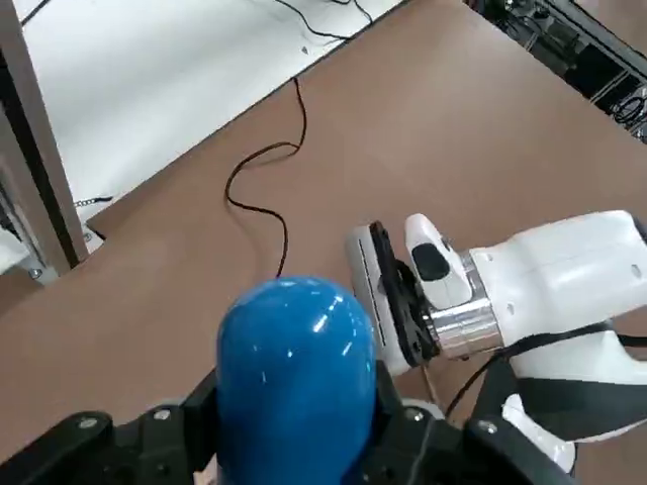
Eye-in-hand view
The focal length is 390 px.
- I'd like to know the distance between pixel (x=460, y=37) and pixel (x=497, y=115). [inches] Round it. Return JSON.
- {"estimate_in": 11}
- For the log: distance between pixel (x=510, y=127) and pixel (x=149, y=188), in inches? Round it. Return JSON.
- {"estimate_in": 31}
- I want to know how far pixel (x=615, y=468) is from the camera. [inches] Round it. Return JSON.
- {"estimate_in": 22}
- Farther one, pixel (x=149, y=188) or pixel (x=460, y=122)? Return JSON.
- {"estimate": "pixel (x=460, y=122)"}
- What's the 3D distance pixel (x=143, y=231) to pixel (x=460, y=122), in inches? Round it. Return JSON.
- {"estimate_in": 26}
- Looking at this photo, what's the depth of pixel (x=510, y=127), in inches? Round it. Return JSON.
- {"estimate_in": 35}
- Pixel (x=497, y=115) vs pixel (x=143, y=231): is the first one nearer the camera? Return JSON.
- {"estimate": false}
